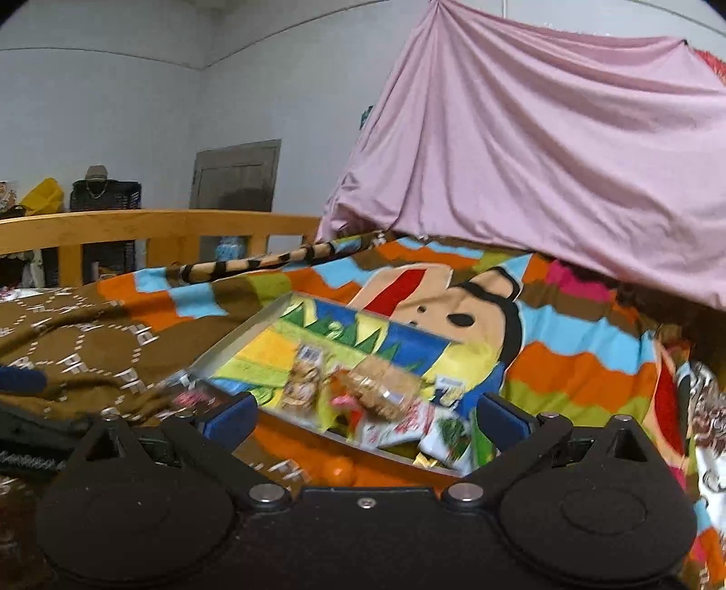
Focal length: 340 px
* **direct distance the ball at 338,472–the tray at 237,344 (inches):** 9
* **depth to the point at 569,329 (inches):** 19
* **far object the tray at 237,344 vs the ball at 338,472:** tray
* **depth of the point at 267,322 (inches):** 20
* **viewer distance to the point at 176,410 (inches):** 12
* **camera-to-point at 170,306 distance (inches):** 16
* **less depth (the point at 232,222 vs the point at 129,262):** point at 232,222
